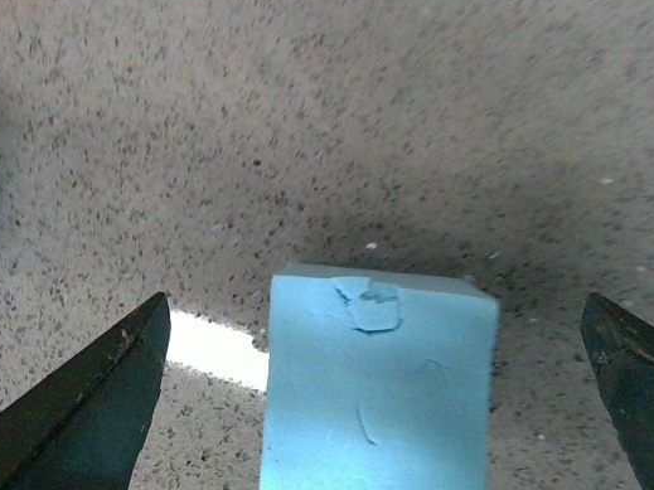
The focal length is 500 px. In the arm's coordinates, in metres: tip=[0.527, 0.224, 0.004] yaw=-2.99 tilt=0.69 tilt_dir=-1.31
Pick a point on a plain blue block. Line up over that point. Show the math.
Plain blue block: pixel (381, 373)
Going straight down, the gripper lands at: (364, 300)
Error right in the image ~ 0.003 m
Error up in the image ~ -0.018 m
Image right, in the arm's axes = (cos(yaw), sin(yaw)) = (cos(-2.99), sin(-2.99)) = (-0.989, -0.151)
Image up, in the arm's axes = (-sin(yaw), cos(yaw)) = (0.151, -0.989)
Move = error right * image right + error up * image up = 0.003 * (-0.989, -0.151) + (-0.018) * (0.151, -0.989) = (-0.006, 0.017) m
Goal = tip + move = (0.527, 0.224) + (-0.006, 0.017) = (0.521, 0.241) m
Distance to move = sqrt((-0.006)**2 + 0.017**2) = 0.018 m
Lined up before the move (within 0.02 m)? 0.018 < 0.02, so yes
